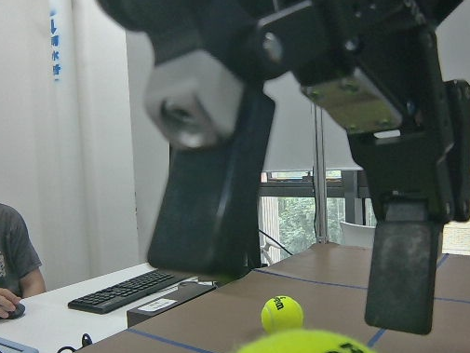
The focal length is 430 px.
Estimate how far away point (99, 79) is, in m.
2.378
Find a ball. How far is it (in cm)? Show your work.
Pixel: (282, 314)
Edge pixels: (260, 317), (301, 309)
Apparent size = sqrt((301 - 260)^2 + (317 - 309)^2) = 42 px
True size: about 6.7 cm
Distance = focal length * true size / apparent size = 430 * 6.7 / 42 = 68.6 cm
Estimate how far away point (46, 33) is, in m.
2.488
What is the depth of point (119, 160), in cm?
235.1
